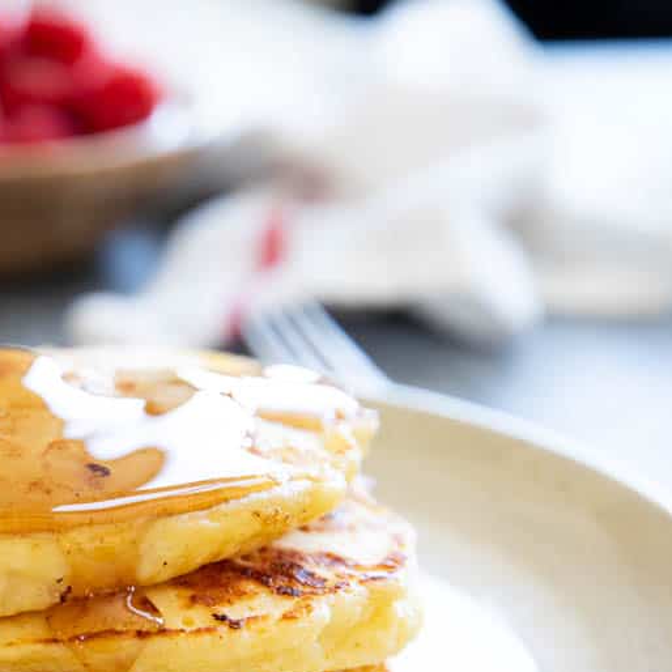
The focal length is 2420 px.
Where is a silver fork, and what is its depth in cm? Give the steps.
Location: (314, 347)
Edges: (249, 315), (392, 385)
Size in pixels = sqrt((392 - 249)^2 + (385 - 315)^2) = 159 px
True size: about 3.5 cm
Distance = focal length * true size / size in pixels = 2420 * 3.5 / 159 = 53.3 cm
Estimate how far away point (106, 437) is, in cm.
36.7
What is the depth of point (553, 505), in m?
0.430
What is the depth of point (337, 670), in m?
0.373
